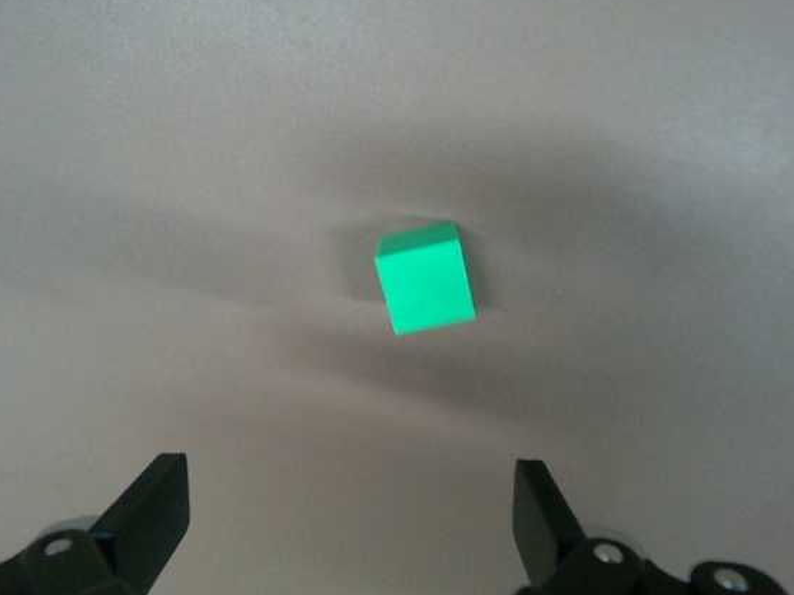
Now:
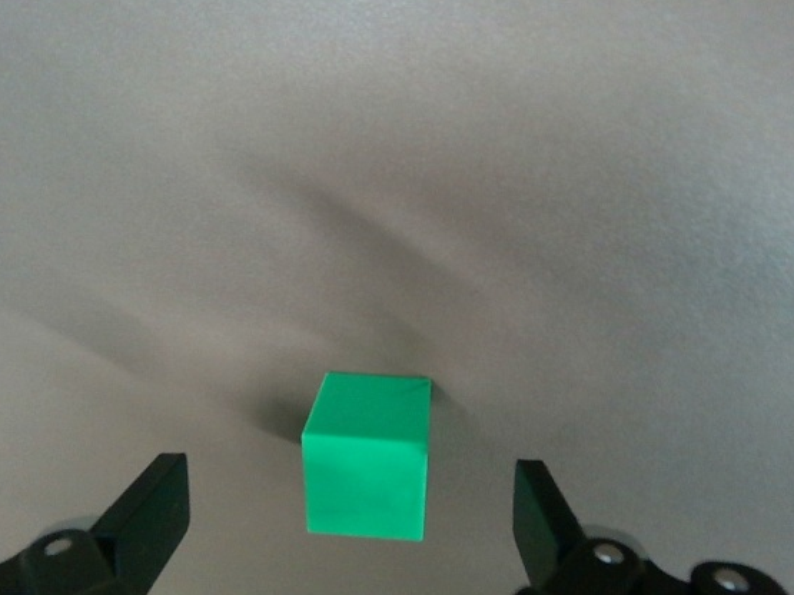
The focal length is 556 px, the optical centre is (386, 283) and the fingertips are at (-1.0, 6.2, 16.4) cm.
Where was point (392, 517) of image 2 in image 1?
[450, 303]
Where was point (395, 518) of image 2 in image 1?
[452, 303]
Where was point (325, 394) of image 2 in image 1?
[383, 241]
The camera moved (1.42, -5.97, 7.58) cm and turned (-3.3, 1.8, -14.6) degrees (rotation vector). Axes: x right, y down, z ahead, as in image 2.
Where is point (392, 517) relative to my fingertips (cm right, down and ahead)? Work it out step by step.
Match in image 1: (450, 303)
Lens distortion: small
Corrected for the turn = (450, 303) rotated by (3.3, -1.8, 14.6) degrees = (429, 285)
Parallax in y = 285 - 517 = -232 px
Pixels from centre = 285 - 283 = 2 px
Depth = (focal length * move down - pixels from centre * move ahead) / parallax = (556 * (-5.97) - 2 * 7.58) / (-232) = (-3319.32 - 15.16) / (-232) = -3334.48 / (-232) = 14.4 cm
Right of the camera = (x - centre x) * depth / focal length = (392 - 386) * 14.4 / 556 = 0.2 cm
Down from the camera = (y - centre y) * depth / focal length = (517 - 283) * 14.4 / 556 = 6.1 cm
Offset = (right, down, depth) - fingertips = (0.2, 6.1, 14.4) - (-1.0, 6.2, 16.4) = (1.2, -0.1, -2.0) cm
Would closing now pinch that exact spot? yes
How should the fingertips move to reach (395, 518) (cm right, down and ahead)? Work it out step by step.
Match in image 1: (452, 303)
Lens distortion: small
Corrected for the turn = (452, 303) rotated by (3.3, -1.8, 14.6) degrees = (431, 285)
Parallax in y = 285 - 518 = -233 px
Pixels from centre = 285 - 283 = 2 px
Depth = (focal length * move down - pixels from centre * move ahead) / parallax = (556 * (-5.97) - 2 * 7.58) / (-233) = (-3319.32 - 15.16) / (-233) = -3334.48 / (-233) = 14.3 cm
Right of the camera = (x - centre x) * depth / focal length = (395 - 386) * 14.3 / 556 = 0.2 cm
Down from the camera = (y - centre y) * depth / focal length = (518 - 283) * 14.3 / 556 = 6.0 cm
Offset = (right, down, depth) - fingertips = (0.2, 6.0, 14.3) - (-1.0, 6.2, 16.4) = (1.2, -0.2, -2.1) cm
Would closing now pinch that exact spot? yes
